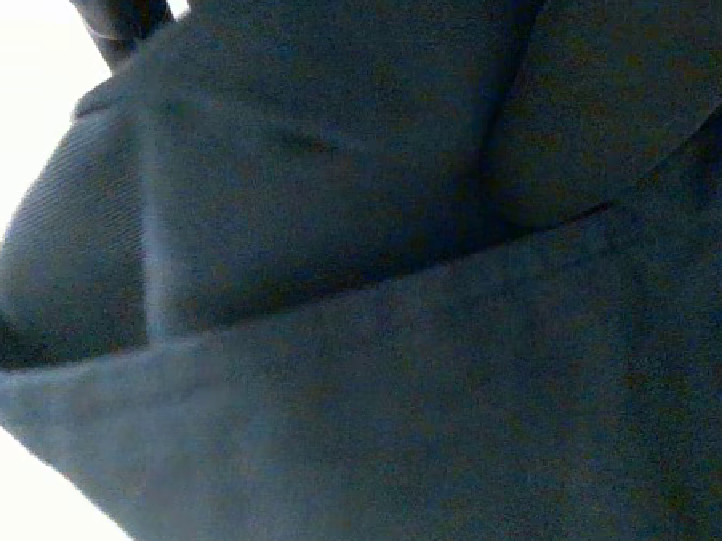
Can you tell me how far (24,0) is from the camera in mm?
498

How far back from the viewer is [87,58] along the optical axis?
0.501 m

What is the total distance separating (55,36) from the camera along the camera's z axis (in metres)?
0.500

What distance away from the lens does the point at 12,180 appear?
0.500 m
